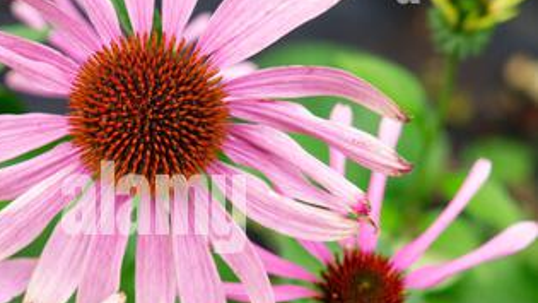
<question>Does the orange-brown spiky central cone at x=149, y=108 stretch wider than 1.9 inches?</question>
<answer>no</answer>
